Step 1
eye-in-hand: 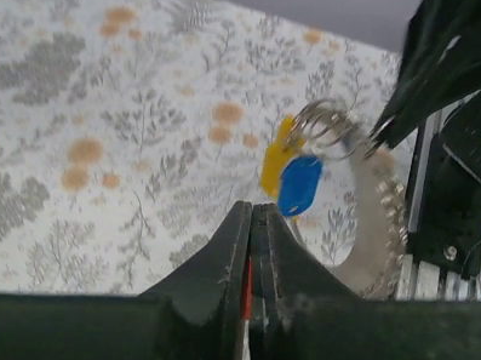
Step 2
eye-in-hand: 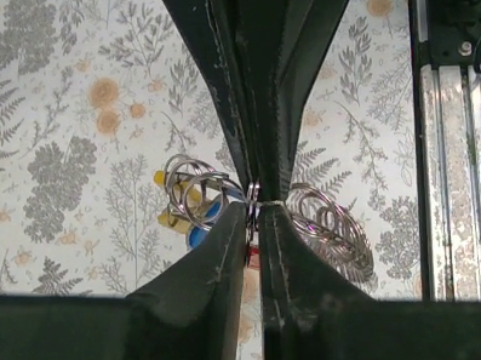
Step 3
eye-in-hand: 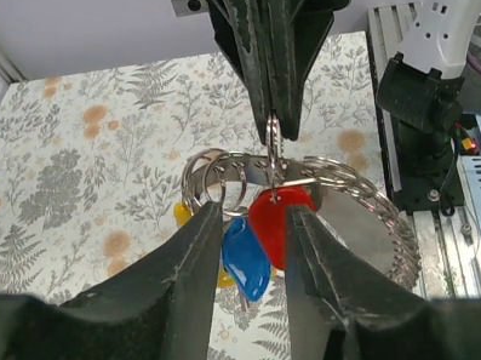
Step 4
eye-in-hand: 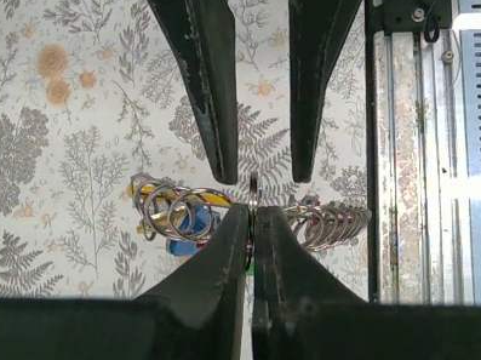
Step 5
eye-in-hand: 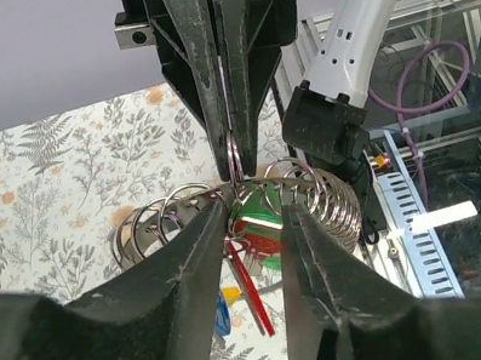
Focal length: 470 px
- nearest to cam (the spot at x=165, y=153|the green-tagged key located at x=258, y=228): the green-tagged key located at x=258, y=228
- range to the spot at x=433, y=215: 553 mm
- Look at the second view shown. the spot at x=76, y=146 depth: 572 mm
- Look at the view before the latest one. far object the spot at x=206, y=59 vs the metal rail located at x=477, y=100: the metal rail located at x=477, y=100
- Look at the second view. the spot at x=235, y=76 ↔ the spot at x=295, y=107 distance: 32 mm
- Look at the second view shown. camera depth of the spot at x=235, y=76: 120 mm
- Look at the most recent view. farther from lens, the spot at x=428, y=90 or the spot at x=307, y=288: the spot at x=428, y=90
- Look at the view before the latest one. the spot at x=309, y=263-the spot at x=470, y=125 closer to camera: the spot at x=309, y=263
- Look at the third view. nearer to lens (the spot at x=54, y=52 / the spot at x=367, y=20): the spot at x=367, y=20
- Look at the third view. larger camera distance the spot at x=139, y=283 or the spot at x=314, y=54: the spot at x=314, y=54
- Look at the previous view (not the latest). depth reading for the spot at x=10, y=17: 583 mm
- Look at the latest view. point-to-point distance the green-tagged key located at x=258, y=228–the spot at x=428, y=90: 589 mm
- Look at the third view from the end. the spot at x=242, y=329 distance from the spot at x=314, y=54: 428 mm
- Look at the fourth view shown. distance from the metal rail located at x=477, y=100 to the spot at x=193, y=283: 472 mm
